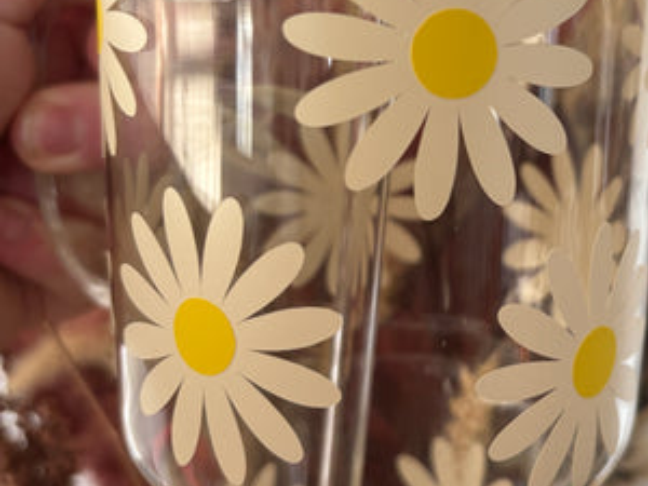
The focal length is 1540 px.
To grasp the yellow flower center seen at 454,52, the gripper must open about 1.4 cm.
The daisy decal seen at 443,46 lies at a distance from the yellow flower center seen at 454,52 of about 0.2 cm.
